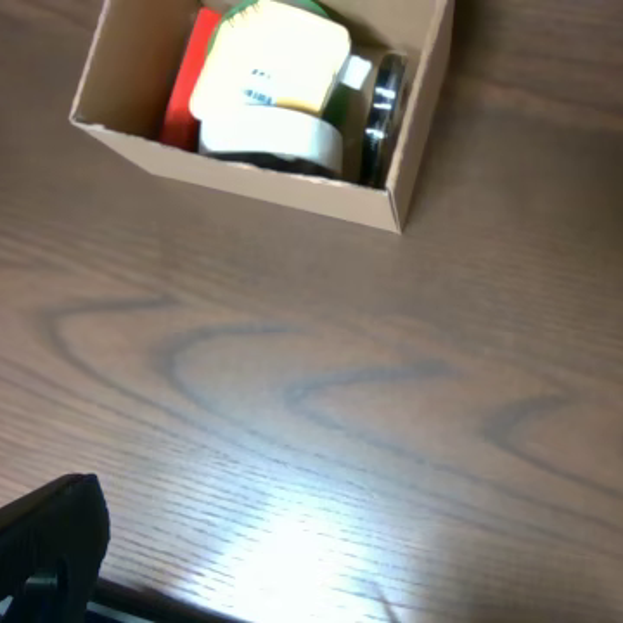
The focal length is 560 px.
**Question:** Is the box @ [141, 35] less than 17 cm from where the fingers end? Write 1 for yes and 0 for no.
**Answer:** 0

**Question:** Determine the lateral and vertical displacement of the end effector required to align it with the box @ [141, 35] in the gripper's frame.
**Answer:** 14.4 cm left, 8.2 cm up

